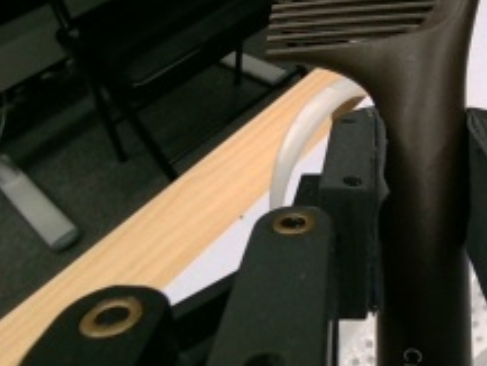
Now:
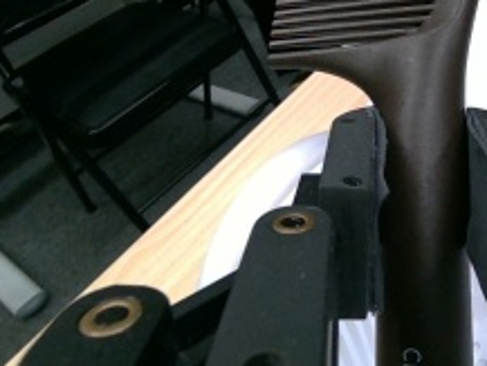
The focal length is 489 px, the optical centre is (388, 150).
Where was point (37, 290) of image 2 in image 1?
[70, 227]
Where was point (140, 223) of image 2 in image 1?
[170, 173]
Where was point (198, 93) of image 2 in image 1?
[230, 59]
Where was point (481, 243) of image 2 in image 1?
on the gripper
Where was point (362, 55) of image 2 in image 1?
moved
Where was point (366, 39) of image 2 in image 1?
moved
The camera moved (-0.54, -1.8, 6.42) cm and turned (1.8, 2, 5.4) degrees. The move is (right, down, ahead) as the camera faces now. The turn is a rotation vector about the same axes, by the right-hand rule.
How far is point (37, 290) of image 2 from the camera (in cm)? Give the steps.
In image 1: (70, 227)
Lens distortion: too large to triangulate
Depth by eye ≈ 111.7 cm
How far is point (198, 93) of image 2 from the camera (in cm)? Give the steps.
In image 1: (230, 59)
Lens distortion: small
Without the rotation = (230, 59) rotated by (-1.8, -2, -5.4) degrees = (205, 90)
Parallax in x = 205 − 198 = 7 px, too small to triangulate
Depth by eye ≈ 159.8 cm
